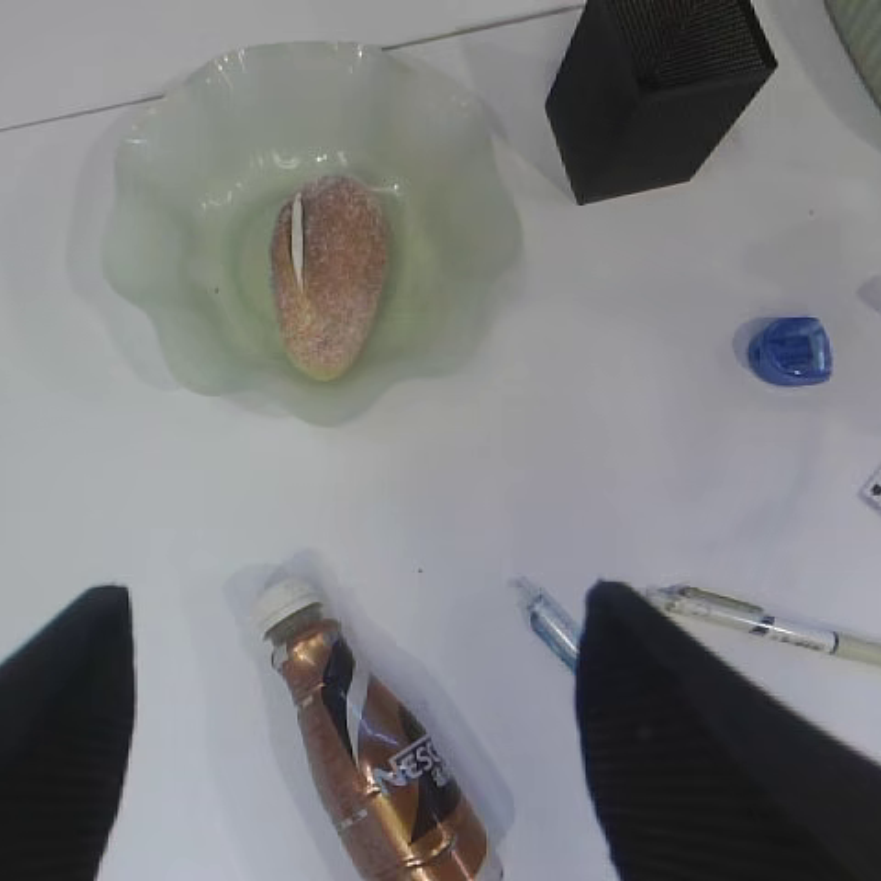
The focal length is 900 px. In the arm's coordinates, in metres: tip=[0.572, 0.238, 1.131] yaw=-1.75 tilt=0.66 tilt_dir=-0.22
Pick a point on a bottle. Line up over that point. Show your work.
Bottle: pixel (404, 821)
Spot straight below the gripper: (323, 672)
Gap right in the picture: about 0.035 m
Gap up in the picture: about -0.061 m
Picture right, in the arm's axes = (cos(yaw), sin(yaw)) = (cos(-1.75), sin(-1.75)) = (-0.178, -0.984)
Picture up, in the arm's axes = (-sin(yaw), cos(yaw)) = (0.984, -0.178)
Move = gap right * picture right + gap up * picture up = 0.035 * (-0.178, -0.984) + (-0.061) * (0.984, -0.178) = (-0.066, -0.024) m
Target = tip + move = (0.572, 0.238) + (-0.066, -0.024) = (0.506, 0.214) m
Distance to move = sqrt((-0.066)^2 + (-0.024)^2) = 0.070 m
Lined up to begin with (within 0.02 m)? 0.070 >= 0.02, so no
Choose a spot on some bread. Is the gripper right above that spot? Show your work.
Bread: pixel (327, 289)
Spot straight below the gripper: (323, 672)
Gap right in the picture: about 0.000 m
Gap up in the picture: about 0.186 m
Picture right, in the arm's axes = (cos(yaw), sin(yaw)) = (cos(-1.75), sin(-1.75)) = (-0.178, -0.984)
Picture up, in the arm's axes = (-sin(yaw), cos(yaw)) = (0.984, -0.178)
Move = gap right * picture right + gap up * picture up = 0.000 * (-0.178, -0.984) + 0.186 * (0.984, -0.178) = (0.183, -0.033) m
Target = tip + move = (0.572, 0.238) + (0.183, -0.033) = (0.755, 0.205) m
Distance to move = sqrt(0.183^2 + (-0.033)^2) = 0.186 m
Lined up (within 0.02 m)? 0.186 >= 0.02, so no
